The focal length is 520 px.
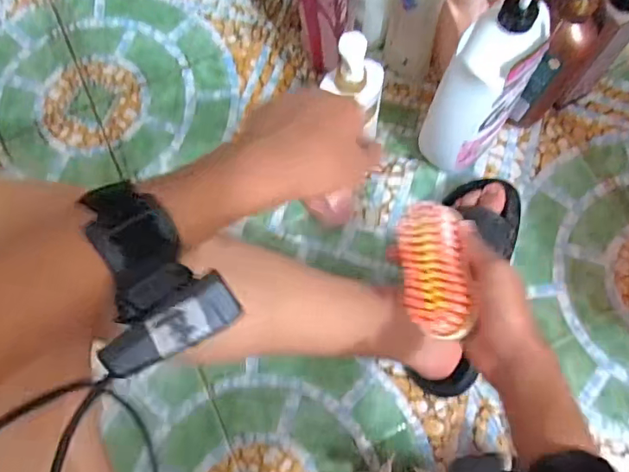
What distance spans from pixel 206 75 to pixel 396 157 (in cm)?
30.8

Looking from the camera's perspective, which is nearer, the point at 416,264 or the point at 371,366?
the point at 416,264

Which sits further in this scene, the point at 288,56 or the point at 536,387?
the point at 288,56

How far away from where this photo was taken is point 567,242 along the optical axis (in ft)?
2.23

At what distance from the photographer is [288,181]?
0.958ft

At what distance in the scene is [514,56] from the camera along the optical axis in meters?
0.48

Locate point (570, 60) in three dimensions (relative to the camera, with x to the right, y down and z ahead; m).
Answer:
(0.301, -0.206, 0.583)

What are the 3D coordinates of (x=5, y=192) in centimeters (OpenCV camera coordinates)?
(-19.0, -2.7, 32.8)

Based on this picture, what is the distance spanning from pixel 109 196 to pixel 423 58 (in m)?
0.58

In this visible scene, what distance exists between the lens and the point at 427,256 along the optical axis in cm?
43.3

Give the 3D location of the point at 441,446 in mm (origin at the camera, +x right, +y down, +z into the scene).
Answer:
(152, 248, 617)

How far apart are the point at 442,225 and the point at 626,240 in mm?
392

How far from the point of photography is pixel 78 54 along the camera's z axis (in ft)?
2.59

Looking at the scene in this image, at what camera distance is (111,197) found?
0.25 metres

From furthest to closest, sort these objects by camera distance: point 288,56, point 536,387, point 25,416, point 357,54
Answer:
point 288,56
point 357,54
point 536,387
point 25,416

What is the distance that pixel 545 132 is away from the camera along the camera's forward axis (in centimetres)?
72.2

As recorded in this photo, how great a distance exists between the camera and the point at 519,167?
0.71 meters

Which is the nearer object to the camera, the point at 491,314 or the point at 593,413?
the point at 491,314

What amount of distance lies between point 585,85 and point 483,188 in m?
0.24

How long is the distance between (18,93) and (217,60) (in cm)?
29.3

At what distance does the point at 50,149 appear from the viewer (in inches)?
29.48

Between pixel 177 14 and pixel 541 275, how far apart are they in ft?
2.19

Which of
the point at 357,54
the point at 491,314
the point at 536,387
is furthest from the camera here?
the point at 357,54
